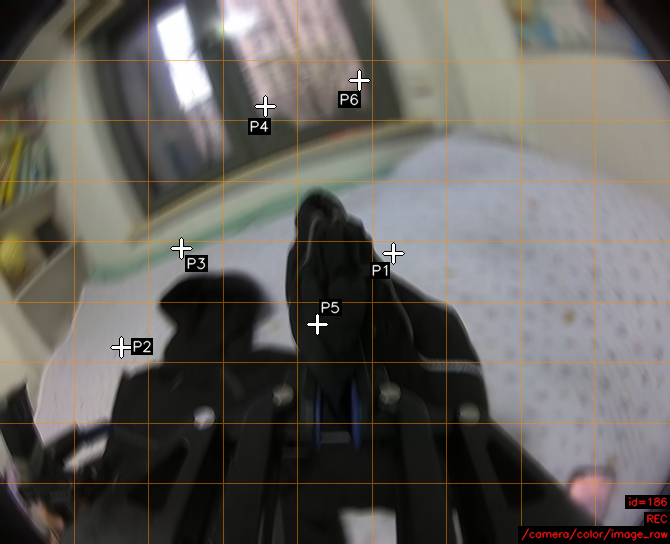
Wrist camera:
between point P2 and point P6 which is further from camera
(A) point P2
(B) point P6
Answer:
(B) point P6
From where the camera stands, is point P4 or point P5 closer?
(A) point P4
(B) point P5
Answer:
(B) point P5
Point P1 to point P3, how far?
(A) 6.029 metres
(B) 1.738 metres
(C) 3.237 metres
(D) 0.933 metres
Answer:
(D) 0.933 metres
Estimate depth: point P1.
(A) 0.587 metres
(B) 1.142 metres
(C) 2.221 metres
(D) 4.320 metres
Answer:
(A) 0.587 metres
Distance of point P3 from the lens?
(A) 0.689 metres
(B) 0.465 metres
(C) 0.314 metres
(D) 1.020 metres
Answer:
(D) 1.020 metres
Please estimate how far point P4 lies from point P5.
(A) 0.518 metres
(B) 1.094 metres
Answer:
(B) 1.094 metres
